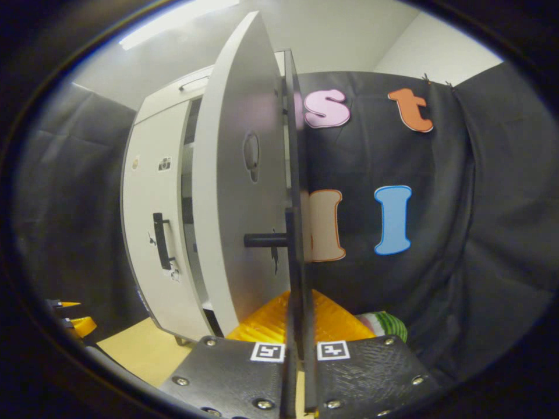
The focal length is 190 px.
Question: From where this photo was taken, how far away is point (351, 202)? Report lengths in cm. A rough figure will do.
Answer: The depth is 67 cm.

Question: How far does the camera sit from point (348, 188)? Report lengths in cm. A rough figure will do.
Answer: Looks like 67 cm.

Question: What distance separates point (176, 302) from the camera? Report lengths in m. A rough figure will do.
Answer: Point (176, 302) sits about 0.40 m away.

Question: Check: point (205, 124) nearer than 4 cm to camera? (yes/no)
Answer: No

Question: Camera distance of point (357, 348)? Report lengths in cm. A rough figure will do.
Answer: About 5 cm.

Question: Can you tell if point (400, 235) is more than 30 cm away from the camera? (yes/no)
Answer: Yes

